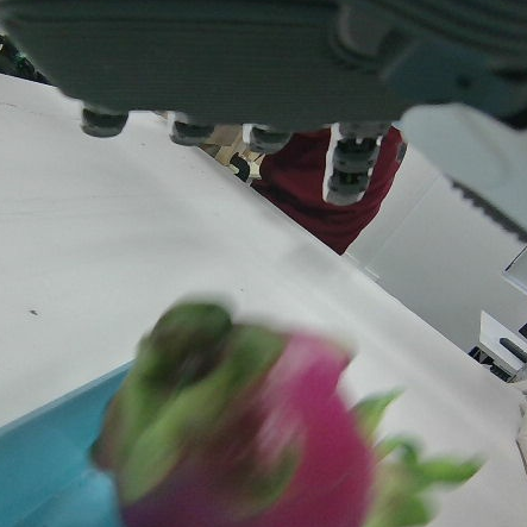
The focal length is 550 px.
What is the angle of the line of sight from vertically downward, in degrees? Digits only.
72

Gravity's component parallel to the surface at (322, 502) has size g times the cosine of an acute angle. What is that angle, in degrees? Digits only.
32

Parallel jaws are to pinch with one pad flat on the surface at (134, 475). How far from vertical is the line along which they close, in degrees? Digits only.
84

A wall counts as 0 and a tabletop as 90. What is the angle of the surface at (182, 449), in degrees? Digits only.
19

